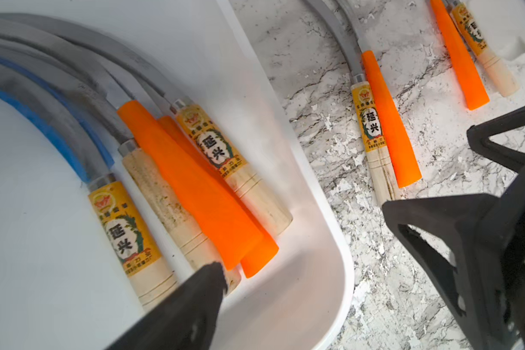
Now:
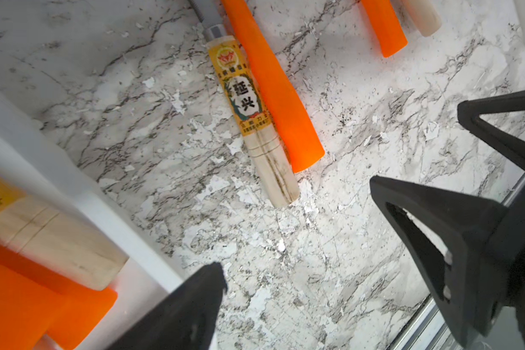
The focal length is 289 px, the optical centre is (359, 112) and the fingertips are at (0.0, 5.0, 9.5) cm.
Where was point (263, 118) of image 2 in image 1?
[382, 140]
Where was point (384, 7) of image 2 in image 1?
[471, 72]
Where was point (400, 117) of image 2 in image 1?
[481, 162]
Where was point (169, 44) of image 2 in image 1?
[328, 84]
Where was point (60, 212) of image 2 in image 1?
[262, 178]
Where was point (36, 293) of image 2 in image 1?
[247, 224]
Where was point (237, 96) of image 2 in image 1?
[368, 121]
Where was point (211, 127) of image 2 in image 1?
[345, 143]
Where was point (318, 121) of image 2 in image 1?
[416, 152]
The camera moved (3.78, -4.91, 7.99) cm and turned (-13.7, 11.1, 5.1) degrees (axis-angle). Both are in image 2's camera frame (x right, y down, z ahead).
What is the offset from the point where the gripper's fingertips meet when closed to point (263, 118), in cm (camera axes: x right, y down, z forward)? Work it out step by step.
Match in image 1: (382, 140)
Lens distortion: small
Corrected for the turn = (382, 140) rotated by (13.7, -11.1, -5.1) degrees = (325, 71)
Disparity in x = 325 − 263 = 62 px
Pixels from centre = 325 − 359 = -34 px
Depth = (focal length × move right − pixels from centre × move ahead) ÷ disparity = (289 × 3.78 − (-34) × 7.99) ÷ 62 = (1092.42 − (-271.66)) ÷ 62 = 1364.08 ÷ 62 = 22.0 cm
Right of the camera = (x − centre x) × depth ÷ focal length = (263 − 359) × 22.0 ÷ 289 = -7.3 cm
Down from the camera = (y − centre y) × depth ÷ focal length = (118 − 112) × 22.0 ÷ 289 = 0.5 cm
Offset = (right, down, depth) − fingertips = (-7.3, 0.5, 22.0) − (0.0, 5.0, 9.5) = (-7.3, -4.5, 12.5) cm
Would closing now pinch that exact spot? no
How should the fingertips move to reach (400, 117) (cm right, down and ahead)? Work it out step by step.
Match in image 1: (481, 162)
Lens distortion: small, but non-square pixels can throw off triangulation
Depth ≈ 31.7 cm
Right of the camera = (x − centre x) × depth ÷ focal length = (400 − 359) × 31.7 ÷ 289 = 4.5 cm
Down from the camera = (y − centre y) × depth ÷ focal length = (117 − 112) × 31.7 ÷ 289 = 0.5 cm
Offset = (right, down, depth) − fingertips = (4.5, 0.5, 31.7) − (0.0, 5.0, 9.5) = (4.5, -4.5, 22.2) cm
Would closing now pinch that exact spot? no
